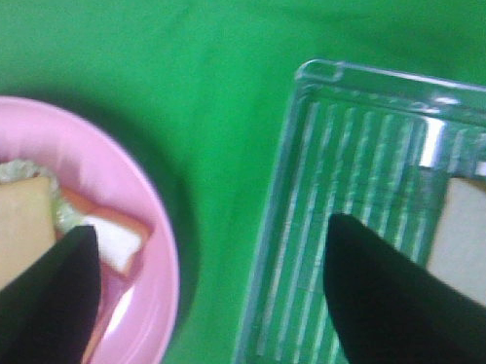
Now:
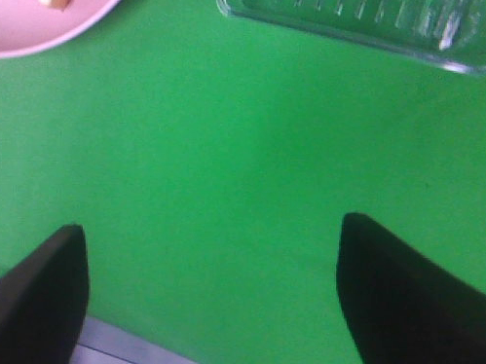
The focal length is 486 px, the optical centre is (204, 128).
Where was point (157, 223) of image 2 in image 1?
out of view
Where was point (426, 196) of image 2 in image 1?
out of view
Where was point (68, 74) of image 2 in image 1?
out of view
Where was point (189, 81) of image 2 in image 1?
out of view
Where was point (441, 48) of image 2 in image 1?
out of view
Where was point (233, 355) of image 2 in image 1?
out of view
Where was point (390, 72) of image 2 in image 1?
out of view
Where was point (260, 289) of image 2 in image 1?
out of view
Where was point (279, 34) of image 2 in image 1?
out of view
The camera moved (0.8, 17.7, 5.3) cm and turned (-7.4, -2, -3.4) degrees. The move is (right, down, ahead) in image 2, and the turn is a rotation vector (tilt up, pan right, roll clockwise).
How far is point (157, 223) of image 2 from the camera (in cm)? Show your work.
In image 1: out of view, so can't triangulate
Depth: about 30.7 cm
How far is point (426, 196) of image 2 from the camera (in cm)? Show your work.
In image 1: out of view, so can't triangulate
Depth: about 28.2 cm
